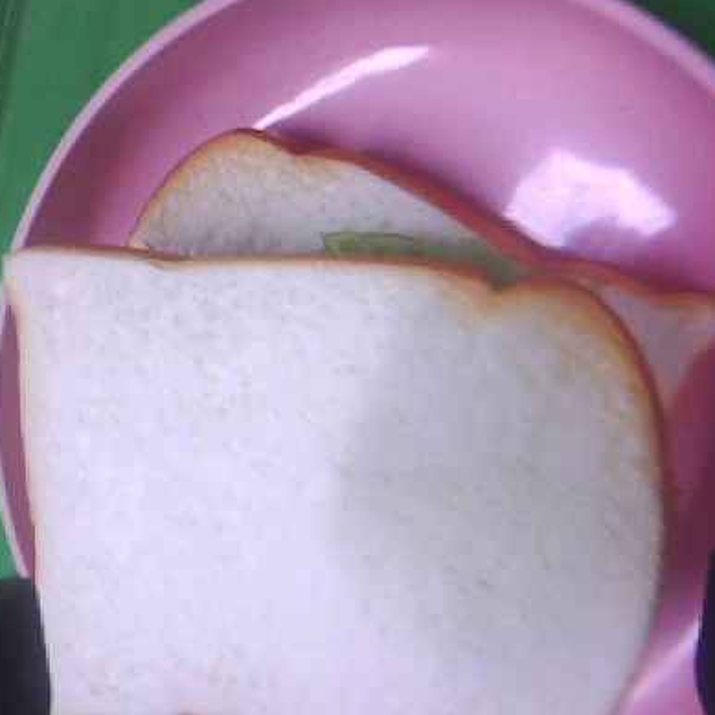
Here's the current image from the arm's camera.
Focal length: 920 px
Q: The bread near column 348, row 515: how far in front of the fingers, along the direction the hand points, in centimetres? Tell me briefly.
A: The axial distance from the jaws to the bread near column 348, row 515 is 5.4 centimetres.
